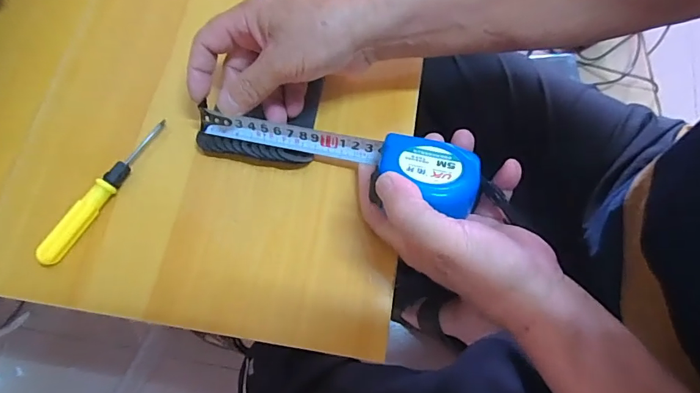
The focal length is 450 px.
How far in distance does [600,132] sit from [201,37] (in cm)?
40.3

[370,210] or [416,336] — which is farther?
[416,336]

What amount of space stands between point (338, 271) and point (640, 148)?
1.113 ft

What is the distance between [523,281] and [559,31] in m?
0.183

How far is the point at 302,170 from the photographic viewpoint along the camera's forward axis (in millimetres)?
348

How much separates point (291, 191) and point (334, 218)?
39 mm

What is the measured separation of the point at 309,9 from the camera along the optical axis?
0.297m

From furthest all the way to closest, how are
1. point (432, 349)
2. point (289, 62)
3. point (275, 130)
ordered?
point (432, 349) > point (275, 130) > point (289, 62)

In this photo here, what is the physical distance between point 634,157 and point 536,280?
27.7cm

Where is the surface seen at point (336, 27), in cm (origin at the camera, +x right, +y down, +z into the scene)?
(-0.9, -11.0, 29.4)

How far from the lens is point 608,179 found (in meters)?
0.446

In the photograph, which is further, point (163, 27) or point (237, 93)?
point (163, 27)

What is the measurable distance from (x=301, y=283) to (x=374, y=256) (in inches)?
2.18

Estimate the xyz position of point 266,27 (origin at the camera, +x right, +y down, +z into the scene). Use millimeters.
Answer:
(-57, -115, 308)

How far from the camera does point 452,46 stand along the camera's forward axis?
0.326 meters

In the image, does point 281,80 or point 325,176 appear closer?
point 281,80

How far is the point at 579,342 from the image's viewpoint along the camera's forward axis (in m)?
0.246

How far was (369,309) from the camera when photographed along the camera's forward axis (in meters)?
0.315

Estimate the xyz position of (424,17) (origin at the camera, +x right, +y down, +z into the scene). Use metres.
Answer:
(0.050, -0.121, 0.306)

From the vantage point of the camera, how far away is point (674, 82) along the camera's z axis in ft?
2.063

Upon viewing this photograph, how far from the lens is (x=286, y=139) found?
34.3cm

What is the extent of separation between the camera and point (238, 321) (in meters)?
0.310

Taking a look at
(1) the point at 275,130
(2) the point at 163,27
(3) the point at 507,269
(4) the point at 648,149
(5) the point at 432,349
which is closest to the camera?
(3) the point at 507,269
